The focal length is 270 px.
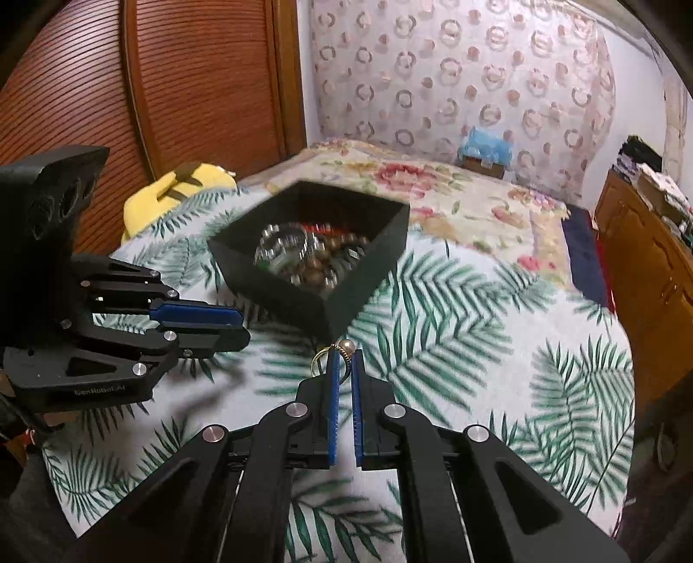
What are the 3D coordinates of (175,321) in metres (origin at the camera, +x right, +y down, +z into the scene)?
(-0.102, 0.018, 0.137)

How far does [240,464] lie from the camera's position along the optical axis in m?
0.06

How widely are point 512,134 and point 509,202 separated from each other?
97.7 centimetres

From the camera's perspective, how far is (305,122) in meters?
1.97

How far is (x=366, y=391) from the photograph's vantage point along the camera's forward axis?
91 millimetres

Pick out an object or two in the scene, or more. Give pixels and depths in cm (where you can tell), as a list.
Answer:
- yellow cushion [173, 191]: 59.5 cm
- brown slatted door [195, 78]

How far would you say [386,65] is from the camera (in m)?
1.40

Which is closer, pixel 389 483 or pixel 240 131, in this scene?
pixel 389 483

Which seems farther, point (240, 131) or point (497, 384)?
point (240, 131)

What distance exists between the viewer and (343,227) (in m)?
0.27

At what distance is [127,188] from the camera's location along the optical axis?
642 mm

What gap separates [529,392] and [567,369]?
49mm

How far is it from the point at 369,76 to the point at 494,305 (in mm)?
2097

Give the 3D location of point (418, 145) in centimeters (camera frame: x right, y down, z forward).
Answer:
(56.2, -112.3, 176.7)

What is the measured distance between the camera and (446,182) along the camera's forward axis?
1024 millimetres

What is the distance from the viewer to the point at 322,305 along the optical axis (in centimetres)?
15.6

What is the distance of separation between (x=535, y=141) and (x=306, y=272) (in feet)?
6.58

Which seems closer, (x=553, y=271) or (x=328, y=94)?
(x=553, y=271)
